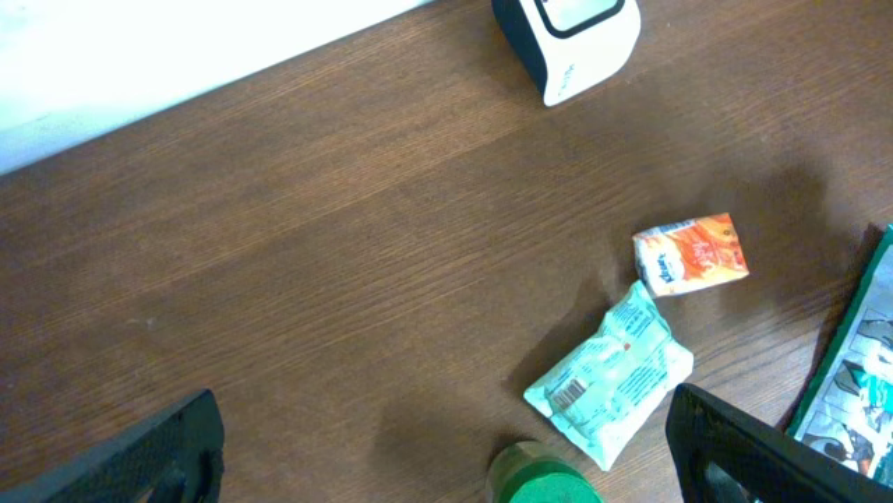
Query: Along the line the hand is pointing, how far ahead of the fingertips does the packet at pixel x=596, y=396 lie?
a) 7.4 inches
b) 3.8 inches
Result: a) 7.4 inches
Query: Does the end effector have to travel left to line up with the packet at pixel x=596, y=396?
a) No
b) Yes
Result: a) No
